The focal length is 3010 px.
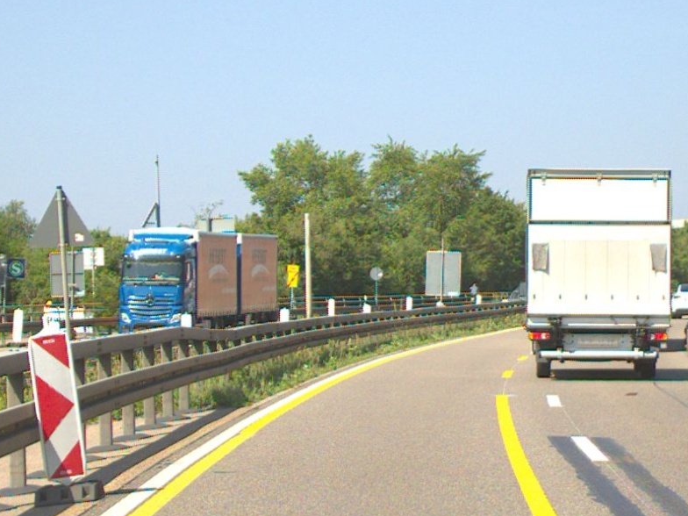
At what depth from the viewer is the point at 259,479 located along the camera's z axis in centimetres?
2276

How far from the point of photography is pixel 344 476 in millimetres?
23213

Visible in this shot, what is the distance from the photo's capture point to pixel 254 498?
2092cm

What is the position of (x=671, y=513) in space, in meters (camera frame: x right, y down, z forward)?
(2.16, 1.67, 19.80)

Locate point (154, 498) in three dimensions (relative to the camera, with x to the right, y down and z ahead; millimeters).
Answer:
(-1321, 1666, 20936)

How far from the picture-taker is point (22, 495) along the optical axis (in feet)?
73.6

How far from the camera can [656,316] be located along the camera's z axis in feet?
155

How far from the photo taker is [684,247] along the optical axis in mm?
47355

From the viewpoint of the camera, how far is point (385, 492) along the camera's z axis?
70.0 ft

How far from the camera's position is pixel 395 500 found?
68.4 feet

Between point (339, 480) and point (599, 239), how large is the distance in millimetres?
24914

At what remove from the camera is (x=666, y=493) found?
70.1 ft

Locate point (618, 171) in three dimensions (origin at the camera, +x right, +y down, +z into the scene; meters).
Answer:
(4.32, -1.36, 47.37)
